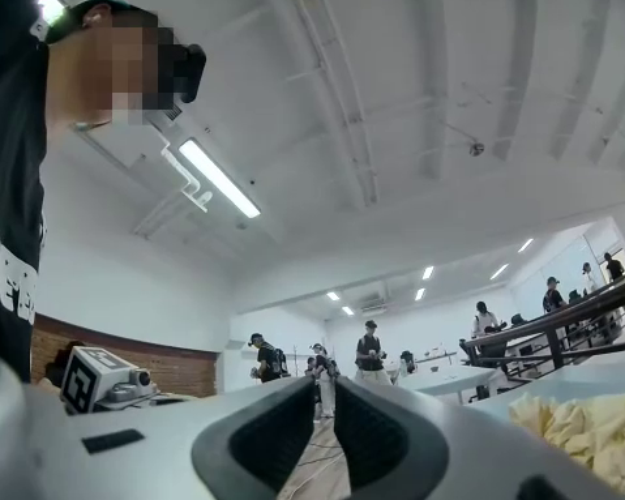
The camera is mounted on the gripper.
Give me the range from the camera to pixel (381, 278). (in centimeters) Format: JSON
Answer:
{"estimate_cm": 292.6}
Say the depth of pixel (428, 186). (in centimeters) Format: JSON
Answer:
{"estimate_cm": 318.2}
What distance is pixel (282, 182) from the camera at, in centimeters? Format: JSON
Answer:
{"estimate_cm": 293.6}
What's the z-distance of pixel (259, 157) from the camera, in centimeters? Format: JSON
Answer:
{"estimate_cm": 255.5}
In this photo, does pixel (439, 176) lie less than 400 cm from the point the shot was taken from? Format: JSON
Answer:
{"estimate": true}
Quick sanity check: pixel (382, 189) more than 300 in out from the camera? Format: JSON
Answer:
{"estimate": false}
